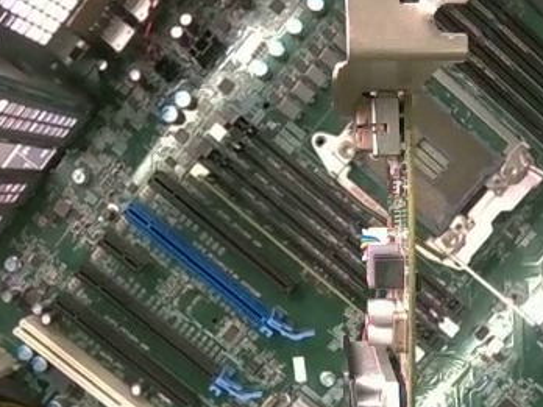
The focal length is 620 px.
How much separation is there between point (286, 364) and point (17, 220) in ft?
0.52

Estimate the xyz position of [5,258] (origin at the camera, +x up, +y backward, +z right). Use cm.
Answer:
(-2.9, -33.5, -13.7)

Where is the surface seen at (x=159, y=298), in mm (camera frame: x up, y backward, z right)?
(-50, -326, -57)

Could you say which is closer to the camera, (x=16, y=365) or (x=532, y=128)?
(x=532, y=128)

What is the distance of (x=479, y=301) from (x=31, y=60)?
9.41 inches

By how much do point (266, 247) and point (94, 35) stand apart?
0.421ft

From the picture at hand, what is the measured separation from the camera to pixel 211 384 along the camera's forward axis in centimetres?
32.3

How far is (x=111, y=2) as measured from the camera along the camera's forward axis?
0.30 metres

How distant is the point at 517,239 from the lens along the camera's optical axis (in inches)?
12.06

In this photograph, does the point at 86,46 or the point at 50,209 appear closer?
the point at 86,46

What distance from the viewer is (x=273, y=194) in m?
0.32

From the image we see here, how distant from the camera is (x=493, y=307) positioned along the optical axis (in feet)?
1.01

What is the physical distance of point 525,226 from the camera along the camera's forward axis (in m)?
0.31

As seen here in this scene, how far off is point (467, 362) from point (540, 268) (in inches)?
2.47

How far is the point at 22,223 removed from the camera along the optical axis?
0.33 metres

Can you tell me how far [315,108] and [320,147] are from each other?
1.9 cm

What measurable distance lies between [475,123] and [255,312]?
0.484 ft

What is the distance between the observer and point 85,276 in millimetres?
328

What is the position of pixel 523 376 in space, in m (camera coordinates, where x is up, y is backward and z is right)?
(-0.092, -0.307, 0.134)

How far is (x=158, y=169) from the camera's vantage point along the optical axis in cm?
32.4
